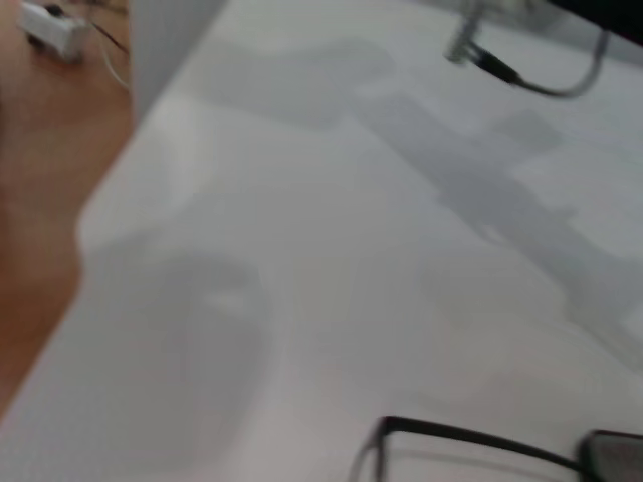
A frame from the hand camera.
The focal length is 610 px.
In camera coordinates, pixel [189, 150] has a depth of 41 centimetres.
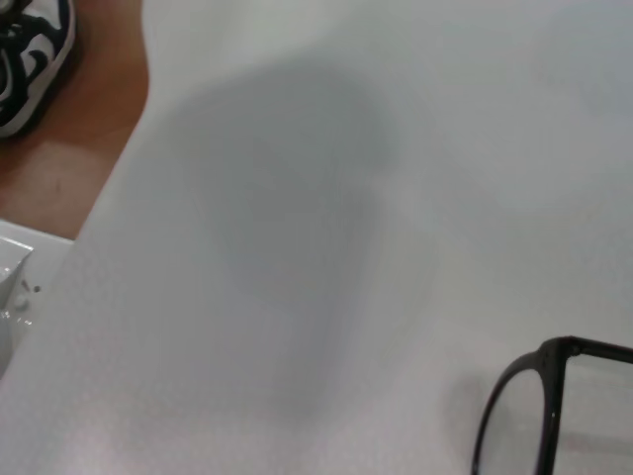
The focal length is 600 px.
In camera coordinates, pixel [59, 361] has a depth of 22 centimetres.
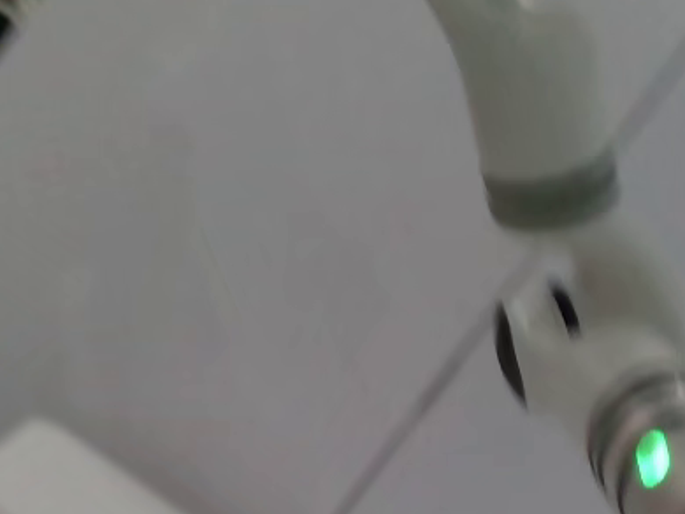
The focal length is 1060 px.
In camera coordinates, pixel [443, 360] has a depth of 75 centimetres.
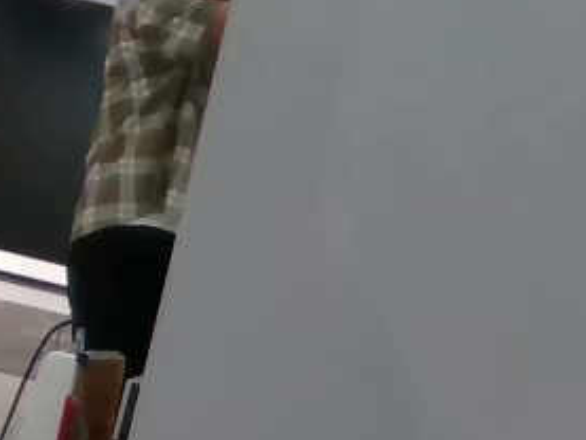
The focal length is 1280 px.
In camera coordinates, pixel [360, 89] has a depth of 76 centimetres.
